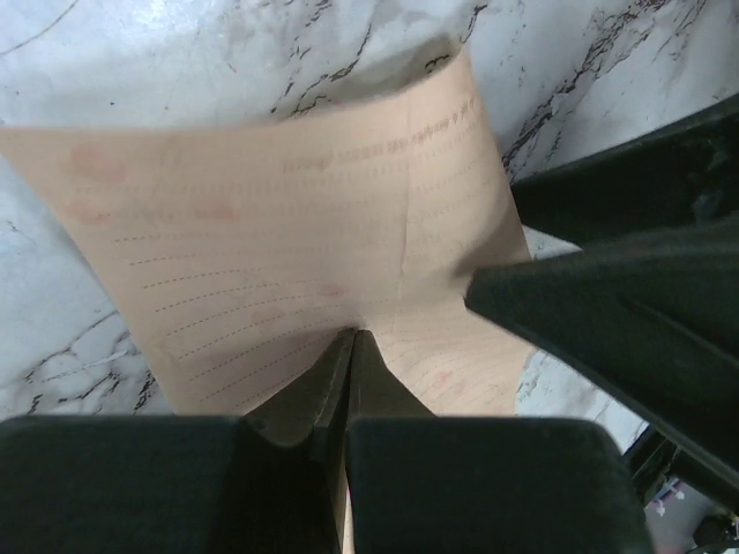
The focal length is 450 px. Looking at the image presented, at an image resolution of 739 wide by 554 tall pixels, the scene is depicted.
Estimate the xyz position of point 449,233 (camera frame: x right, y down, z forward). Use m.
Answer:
(0.026, -0.016, 0.152)

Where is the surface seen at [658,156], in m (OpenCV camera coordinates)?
(0.086, -0.038, 0.136)

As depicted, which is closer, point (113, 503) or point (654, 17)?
point (113, 503)

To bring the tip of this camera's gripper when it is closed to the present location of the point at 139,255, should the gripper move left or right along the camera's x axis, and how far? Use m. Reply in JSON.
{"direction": "left", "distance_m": 0.049}

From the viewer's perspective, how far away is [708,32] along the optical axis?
210 mm

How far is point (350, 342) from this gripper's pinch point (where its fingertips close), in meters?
0.018

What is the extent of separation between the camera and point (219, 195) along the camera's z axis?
0.111m

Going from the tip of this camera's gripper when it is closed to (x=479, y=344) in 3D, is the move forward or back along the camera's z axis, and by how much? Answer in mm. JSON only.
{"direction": "forward", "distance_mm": 41}

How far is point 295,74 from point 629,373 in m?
0.110

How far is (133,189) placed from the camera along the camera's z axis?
0.101m

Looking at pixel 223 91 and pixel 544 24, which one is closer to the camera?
pixel 223 91

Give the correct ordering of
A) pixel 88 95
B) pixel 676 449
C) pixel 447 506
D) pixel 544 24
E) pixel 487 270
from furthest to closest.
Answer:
pixel 676 449 → pixel 544 24 → pixel 487 270 → pixel 88 95 → pixel 447 506

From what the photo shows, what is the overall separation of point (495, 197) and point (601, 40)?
0.079m

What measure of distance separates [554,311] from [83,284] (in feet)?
0.361

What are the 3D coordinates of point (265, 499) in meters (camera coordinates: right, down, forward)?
(-0.011, 0.023, 0.047)

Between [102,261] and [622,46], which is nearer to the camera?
[102,261]

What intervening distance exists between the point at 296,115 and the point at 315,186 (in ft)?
0.061

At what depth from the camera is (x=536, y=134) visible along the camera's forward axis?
6.67 inches

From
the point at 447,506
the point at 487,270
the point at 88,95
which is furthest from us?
the point at 487,270

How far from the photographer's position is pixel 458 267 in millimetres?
161

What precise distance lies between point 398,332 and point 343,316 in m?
0.026

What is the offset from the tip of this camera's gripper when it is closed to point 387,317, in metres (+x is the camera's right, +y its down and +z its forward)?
(0.012, -0.006, 0.010)

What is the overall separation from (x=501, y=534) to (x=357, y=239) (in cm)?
11.4

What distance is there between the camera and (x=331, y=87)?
0.390 feet

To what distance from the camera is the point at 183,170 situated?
10.5cm

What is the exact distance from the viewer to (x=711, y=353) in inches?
3.76

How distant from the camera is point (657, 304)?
9.6 cm
